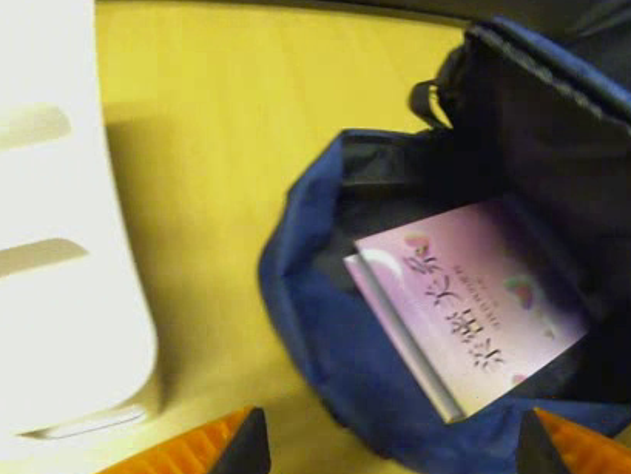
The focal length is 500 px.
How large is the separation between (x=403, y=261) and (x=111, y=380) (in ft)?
0.766

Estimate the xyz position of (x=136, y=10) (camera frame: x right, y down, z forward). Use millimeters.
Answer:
(-199, -262, 445)

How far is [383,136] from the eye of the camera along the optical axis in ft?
1.231

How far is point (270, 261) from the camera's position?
331 mm

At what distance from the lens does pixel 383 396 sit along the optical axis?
310 millimetres

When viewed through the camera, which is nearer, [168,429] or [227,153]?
[168,429]

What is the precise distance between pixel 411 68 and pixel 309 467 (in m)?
0.461

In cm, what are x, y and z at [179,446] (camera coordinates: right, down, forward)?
(-4.0, 6.5, 12.3)

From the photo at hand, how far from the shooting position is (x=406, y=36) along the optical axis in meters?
0.545

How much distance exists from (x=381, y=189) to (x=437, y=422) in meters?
0.202

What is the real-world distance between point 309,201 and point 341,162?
1.60 inches

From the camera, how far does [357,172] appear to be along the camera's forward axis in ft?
1.213

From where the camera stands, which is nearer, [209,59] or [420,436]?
[420,436]

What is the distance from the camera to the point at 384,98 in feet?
1.585

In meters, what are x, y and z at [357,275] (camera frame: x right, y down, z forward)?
(0.029, 0.031, 0.347)

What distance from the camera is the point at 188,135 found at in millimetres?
396

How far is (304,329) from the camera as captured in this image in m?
0.315

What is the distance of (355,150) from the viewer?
1.209ft

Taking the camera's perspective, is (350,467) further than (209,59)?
No

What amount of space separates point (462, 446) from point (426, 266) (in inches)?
6.00

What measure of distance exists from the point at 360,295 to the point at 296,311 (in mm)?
51
